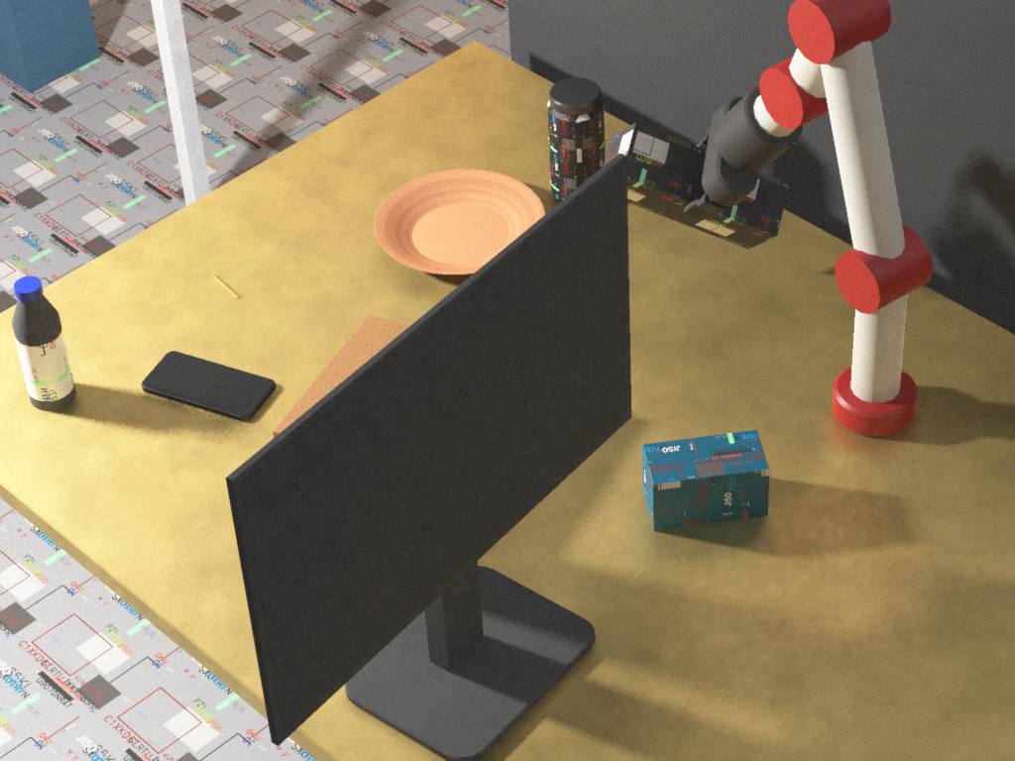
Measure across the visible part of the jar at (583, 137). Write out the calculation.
Actual size ≈ 6.5 cm
Edges: (549, 139), (604, 137)
Size in pixels = sqrt((604 - 549)^2 + (139 - 137)^2) = 55 px
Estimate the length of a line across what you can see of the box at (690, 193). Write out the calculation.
Actual size ≈ 8.4 cm
Edges: (679, 222), (705, 157)
Size in pixels = sqrt((705 - 679)^2 + (222 - 157)^2) = 70 px
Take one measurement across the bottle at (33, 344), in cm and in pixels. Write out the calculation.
Actual size ≈ 5.1 cm
Edges: (18, 348), (63, 338)
Size in pixels = sqrt((63 - 18)^2 + (348 - 338)^2) = 46 px
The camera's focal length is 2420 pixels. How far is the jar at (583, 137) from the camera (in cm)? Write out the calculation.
Depth = focal length * actual size / size in pixels = 2420 * 6.5 / 55 = 286.0 cm
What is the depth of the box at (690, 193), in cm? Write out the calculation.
Depth = focal length * actual size / size in pixels = 2420 * 8.4 / 70 = 290.4 cm
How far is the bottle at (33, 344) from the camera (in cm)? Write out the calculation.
Depth = focal length * actual size / size in pixels = 2420 * 5.1 / 46 = 268.3 cm
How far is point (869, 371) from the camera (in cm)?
259.6
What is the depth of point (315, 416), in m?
2.01
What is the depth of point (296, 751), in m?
3.50
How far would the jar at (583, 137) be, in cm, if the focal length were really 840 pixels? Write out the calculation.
Depth = focal length * actual size / size in pixels = 840 * 6.5 / 55 = 99.3 cm
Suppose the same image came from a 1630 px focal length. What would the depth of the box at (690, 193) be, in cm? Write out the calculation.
Depth = focal length * actual size / size in pixels = 1630 * 8.4 / 70 = 195.6 cm
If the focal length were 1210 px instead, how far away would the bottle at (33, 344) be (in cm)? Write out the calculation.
Depth = focal length * actual size / size in pixels = 1210 * 5.1 / 46 = 134.2 cm
